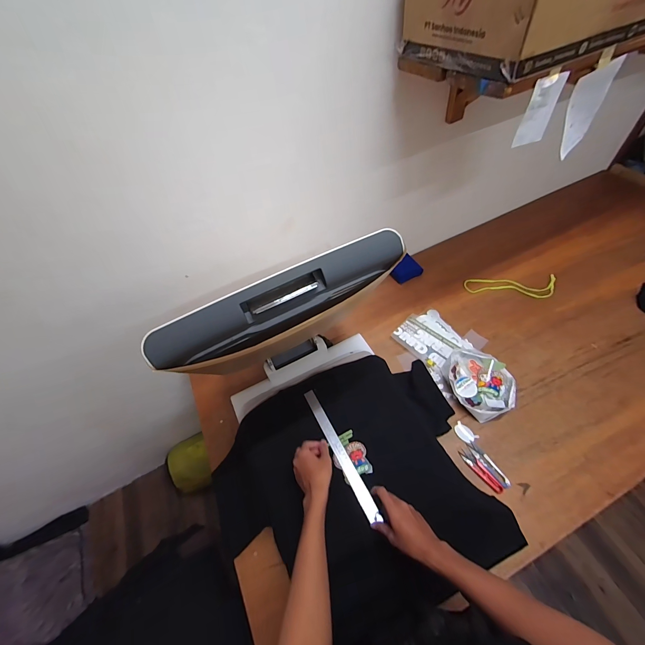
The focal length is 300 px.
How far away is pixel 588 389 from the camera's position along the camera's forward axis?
2.795ft

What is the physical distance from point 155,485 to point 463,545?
1577mm

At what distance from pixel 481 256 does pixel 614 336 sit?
0.499 meters

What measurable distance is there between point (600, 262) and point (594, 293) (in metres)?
0.138

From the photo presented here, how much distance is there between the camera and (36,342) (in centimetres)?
129.8

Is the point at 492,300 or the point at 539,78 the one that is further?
the point at 492,300

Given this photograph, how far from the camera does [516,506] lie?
71.1cm

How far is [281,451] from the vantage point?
0.756m

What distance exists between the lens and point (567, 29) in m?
0.453

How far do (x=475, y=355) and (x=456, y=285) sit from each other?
0.319 m

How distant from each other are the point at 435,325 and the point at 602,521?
1.240m

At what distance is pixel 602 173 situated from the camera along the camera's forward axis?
1.381 m

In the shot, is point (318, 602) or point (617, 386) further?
point (617, 386)

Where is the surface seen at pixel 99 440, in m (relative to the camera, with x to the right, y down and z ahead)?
(-1.134, 0.601, 1.532)

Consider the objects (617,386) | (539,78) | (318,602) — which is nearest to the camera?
(318,602)

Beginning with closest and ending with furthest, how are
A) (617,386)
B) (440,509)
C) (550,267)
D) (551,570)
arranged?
(440,509) → (617,386) → (550,267) → (551,570)

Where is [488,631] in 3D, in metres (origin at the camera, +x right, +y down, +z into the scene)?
(0.230, 0.427, 0.417)

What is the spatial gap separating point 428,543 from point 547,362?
0.669 metres

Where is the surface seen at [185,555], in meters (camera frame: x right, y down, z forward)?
(-0.371, 0.630, 0.814)

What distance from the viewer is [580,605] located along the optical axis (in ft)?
3.851

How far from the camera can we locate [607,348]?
901mm

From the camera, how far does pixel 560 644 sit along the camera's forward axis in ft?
1.223

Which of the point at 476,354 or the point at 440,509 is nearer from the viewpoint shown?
the point at 440,509
